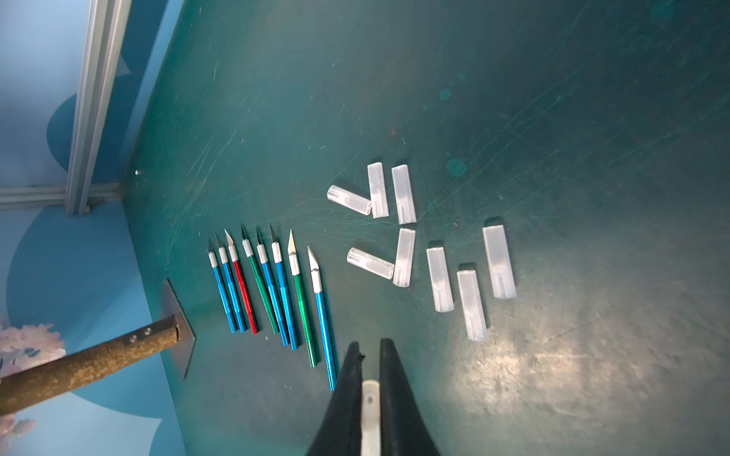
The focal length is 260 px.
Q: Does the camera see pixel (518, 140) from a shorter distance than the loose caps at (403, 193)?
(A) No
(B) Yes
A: B
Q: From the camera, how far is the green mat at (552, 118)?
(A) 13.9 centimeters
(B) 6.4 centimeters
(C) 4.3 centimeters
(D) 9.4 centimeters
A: A
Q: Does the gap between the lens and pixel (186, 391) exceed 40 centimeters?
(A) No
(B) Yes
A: B
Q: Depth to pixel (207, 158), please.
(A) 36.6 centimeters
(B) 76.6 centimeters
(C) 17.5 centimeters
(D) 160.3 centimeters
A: A
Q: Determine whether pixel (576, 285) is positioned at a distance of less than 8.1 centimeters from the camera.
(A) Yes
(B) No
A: B
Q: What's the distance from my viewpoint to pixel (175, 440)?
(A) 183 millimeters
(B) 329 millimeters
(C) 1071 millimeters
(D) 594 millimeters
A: D
